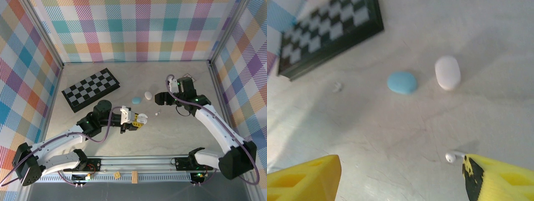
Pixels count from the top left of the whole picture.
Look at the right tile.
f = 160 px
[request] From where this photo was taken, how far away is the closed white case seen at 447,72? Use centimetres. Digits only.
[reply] 28.3
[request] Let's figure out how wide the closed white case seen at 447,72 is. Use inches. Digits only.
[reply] 1.6
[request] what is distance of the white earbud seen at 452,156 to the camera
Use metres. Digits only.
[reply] 0.259
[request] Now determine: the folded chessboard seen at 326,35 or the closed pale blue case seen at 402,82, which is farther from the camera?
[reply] folded chessboard
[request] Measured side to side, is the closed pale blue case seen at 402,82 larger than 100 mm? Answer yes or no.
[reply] No
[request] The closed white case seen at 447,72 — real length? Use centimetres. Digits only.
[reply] 6.2
